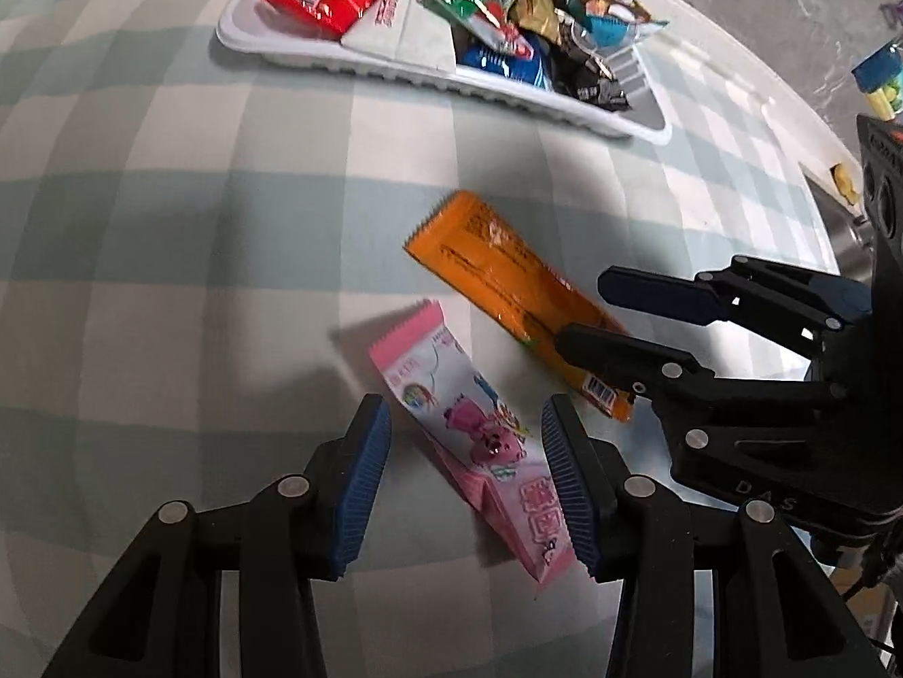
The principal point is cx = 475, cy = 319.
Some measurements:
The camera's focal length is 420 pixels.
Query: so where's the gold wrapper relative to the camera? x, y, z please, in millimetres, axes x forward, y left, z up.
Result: (190, -39, 159)
